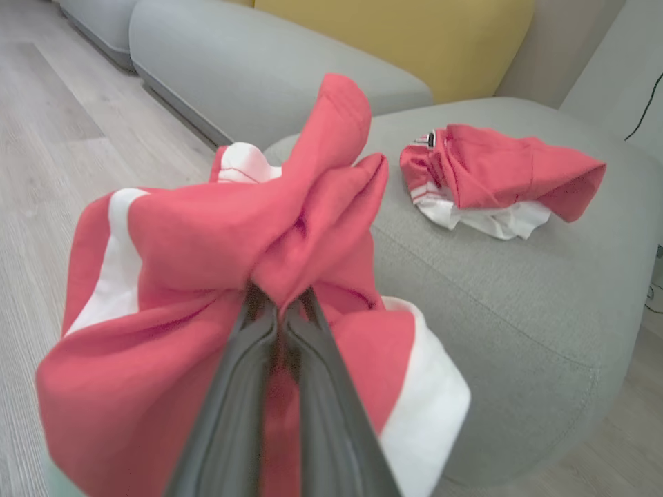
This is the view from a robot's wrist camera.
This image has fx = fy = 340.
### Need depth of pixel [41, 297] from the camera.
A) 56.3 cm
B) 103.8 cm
A

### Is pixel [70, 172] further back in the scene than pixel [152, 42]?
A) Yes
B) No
B

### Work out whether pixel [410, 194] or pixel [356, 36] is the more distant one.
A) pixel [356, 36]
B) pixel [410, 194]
A

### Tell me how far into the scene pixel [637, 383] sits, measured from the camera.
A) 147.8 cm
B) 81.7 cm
B

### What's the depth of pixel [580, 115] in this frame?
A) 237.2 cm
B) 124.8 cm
B

